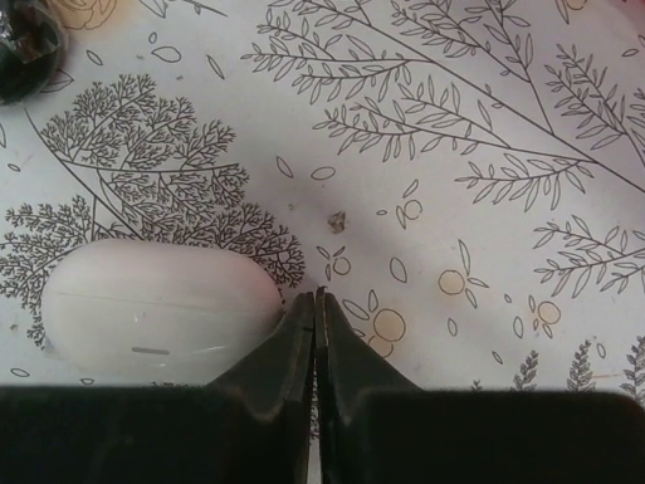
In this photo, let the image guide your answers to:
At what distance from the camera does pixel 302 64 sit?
151mm

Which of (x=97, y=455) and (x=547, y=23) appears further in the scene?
(x=547, y=23)

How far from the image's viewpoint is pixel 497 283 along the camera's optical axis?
0.16 metres

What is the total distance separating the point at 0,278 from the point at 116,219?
0.135 feet

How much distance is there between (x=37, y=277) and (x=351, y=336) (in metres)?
0.11

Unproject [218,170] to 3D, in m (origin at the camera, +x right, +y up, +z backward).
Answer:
(-0.032, 0.022, -0.153)

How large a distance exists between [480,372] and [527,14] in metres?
0.11

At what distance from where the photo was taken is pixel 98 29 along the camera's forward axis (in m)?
0.15

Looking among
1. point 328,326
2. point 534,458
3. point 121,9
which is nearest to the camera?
point 534,458

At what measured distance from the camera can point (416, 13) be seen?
15.1 centimetres

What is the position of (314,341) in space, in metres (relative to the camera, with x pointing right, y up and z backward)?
(-0.002, -0.021, -0.107)

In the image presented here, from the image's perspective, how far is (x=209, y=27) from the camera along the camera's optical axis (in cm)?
14.9

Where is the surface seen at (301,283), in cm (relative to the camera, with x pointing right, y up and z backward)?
(-0.7, -1.3, -15.6)

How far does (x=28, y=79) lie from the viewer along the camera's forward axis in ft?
0.44

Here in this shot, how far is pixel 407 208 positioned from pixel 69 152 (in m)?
0.11

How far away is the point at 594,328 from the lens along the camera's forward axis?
0.529 feet

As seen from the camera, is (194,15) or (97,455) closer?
(97,455)

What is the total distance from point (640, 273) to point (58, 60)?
0.629ft

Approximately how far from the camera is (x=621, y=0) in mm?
153

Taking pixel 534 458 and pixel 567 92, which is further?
pixel 567 92

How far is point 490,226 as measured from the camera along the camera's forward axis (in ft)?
0.52

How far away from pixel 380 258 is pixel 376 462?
4.96 inches

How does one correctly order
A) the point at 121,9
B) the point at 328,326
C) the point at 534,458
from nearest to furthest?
the point at 534,458 < the point at 328,326 < the point at 121,9
